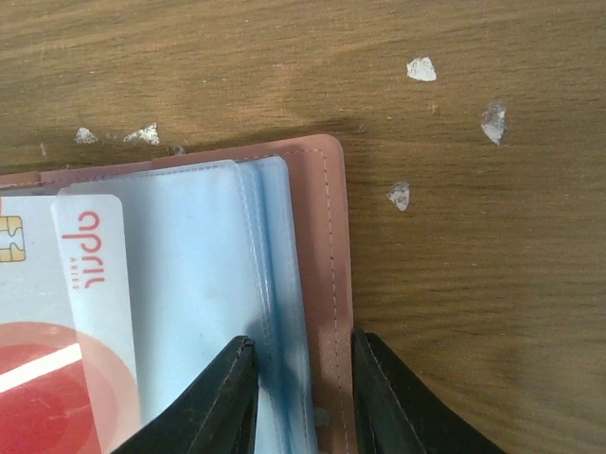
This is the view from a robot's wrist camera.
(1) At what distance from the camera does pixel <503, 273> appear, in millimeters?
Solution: 87 millimeters.
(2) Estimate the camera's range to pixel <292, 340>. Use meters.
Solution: 0.092 meters.
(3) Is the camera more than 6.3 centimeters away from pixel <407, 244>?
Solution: Yep.
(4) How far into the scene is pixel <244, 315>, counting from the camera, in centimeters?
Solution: 9.3 centimeters.
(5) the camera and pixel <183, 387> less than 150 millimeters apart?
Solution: Yep.
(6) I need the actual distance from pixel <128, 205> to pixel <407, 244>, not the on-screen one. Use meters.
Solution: 0.074 meters.
